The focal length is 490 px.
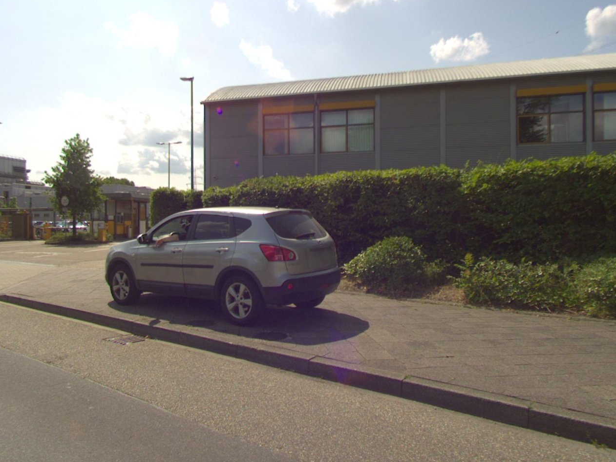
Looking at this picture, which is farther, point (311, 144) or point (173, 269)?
point (311, 144)

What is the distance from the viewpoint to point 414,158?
22.1 metres

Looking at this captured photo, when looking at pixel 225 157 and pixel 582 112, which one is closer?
pixel 582 112

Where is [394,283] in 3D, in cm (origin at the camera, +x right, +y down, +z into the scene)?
(153, 92, 903)

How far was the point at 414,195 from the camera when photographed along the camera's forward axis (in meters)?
10.7

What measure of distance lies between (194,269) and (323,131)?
17.1m

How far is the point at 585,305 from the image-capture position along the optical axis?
754cm

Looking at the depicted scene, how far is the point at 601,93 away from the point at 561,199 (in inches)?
596

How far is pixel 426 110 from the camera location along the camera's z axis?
2194cm

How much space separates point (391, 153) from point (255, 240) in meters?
16.9

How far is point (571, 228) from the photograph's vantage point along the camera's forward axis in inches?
355

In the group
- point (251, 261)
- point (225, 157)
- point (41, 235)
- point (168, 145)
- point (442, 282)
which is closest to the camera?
point (251, 261)

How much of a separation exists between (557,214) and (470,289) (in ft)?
7.84

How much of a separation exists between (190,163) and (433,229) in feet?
47.2

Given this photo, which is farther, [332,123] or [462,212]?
[332,123]

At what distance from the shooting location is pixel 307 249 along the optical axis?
6.48 meters

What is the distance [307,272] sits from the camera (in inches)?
256

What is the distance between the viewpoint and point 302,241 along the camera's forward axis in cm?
642

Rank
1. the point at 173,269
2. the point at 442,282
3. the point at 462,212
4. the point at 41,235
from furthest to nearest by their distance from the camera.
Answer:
the point at 41,235
the point at 462,212
the point at 442,282
the point at 173,269

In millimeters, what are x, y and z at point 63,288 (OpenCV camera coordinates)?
(-5223, 1199, 9918)

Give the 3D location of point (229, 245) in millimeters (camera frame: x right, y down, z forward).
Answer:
(-1066, 190, 6492)

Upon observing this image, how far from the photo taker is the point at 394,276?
358 inches

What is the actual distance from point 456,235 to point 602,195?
9.01 feet
